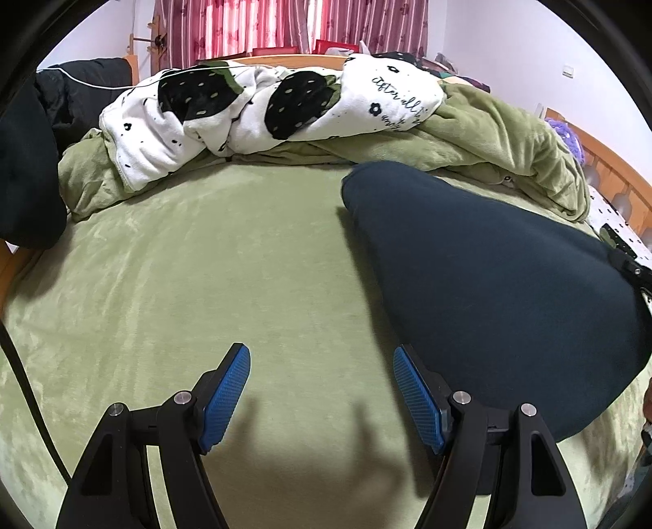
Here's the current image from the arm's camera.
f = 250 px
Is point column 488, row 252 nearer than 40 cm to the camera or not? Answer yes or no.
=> Yes
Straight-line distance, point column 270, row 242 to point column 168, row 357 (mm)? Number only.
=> 172
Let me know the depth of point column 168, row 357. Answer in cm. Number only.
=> 18.2
